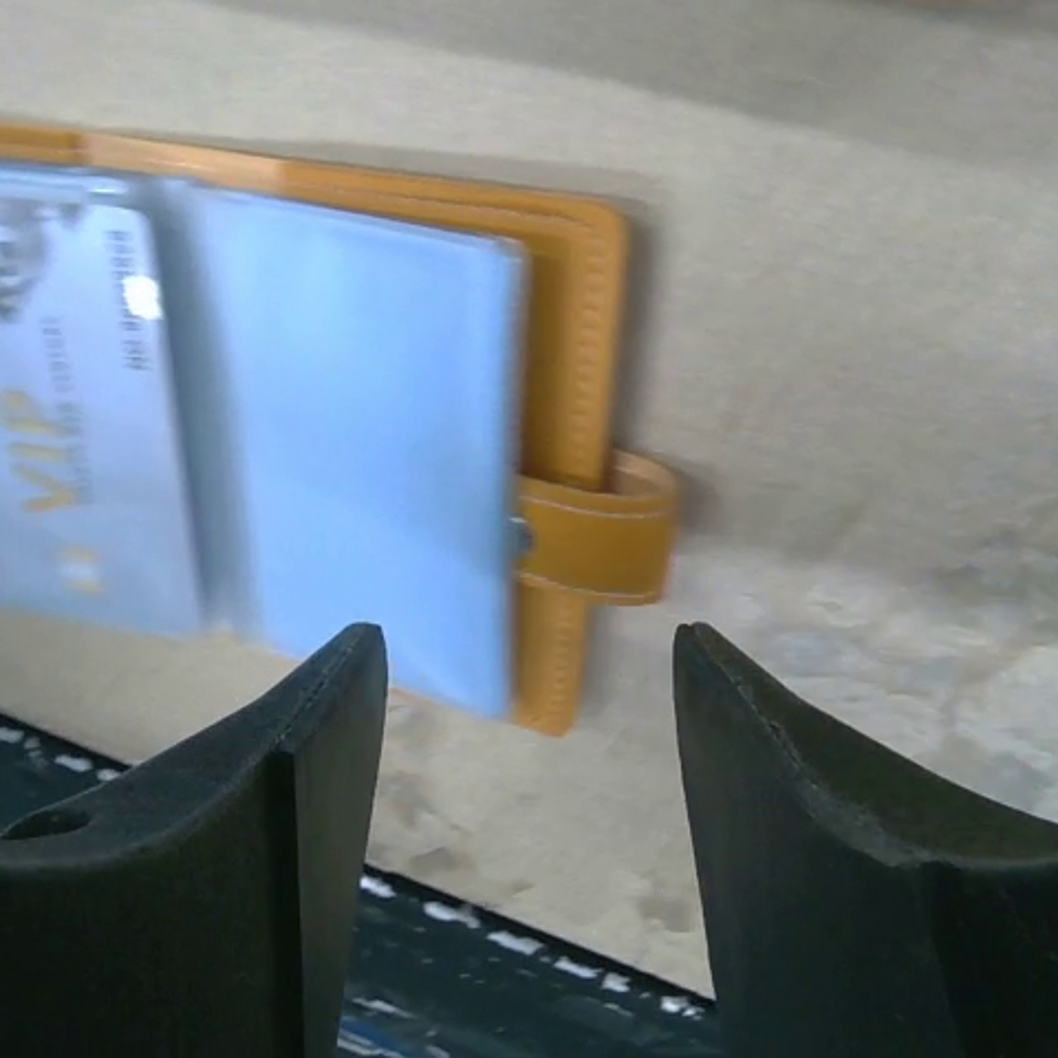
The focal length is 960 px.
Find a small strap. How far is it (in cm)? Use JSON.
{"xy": [600, 549], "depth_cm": 16.4}
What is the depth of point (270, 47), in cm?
15.2
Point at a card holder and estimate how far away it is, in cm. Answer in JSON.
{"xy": [587, 494], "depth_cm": 16.2}
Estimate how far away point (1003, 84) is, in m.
0.127
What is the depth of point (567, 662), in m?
0.181
